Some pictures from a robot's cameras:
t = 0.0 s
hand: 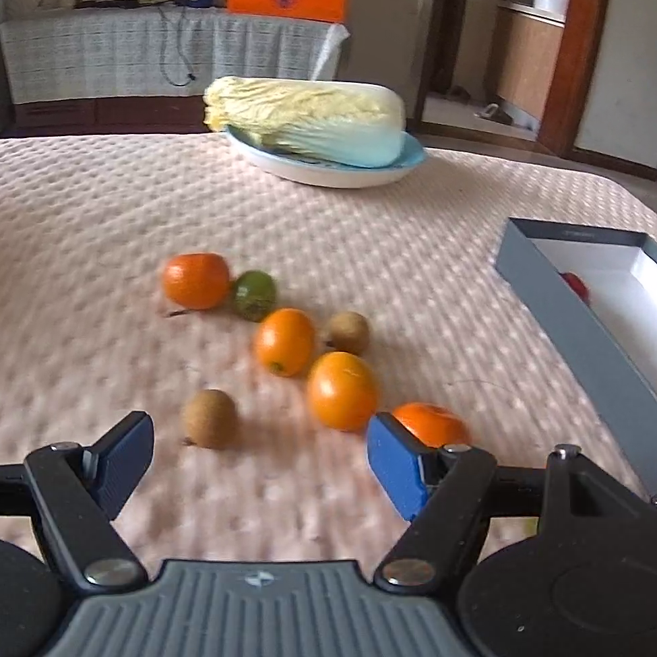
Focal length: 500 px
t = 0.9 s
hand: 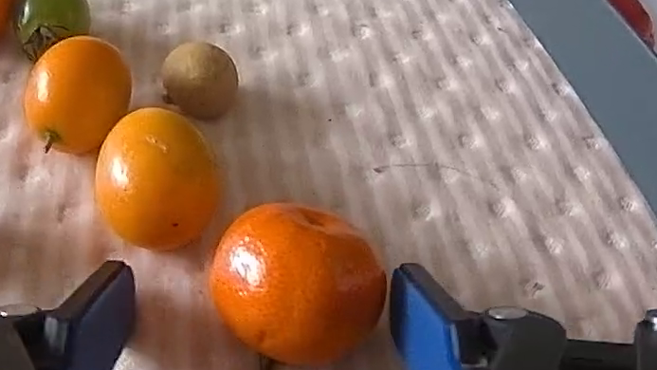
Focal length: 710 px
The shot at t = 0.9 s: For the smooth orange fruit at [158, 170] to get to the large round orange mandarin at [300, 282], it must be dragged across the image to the right.
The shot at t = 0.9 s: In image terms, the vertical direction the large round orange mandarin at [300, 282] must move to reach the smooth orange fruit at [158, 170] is up.
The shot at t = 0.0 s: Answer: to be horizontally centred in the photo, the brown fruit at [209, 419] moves right.
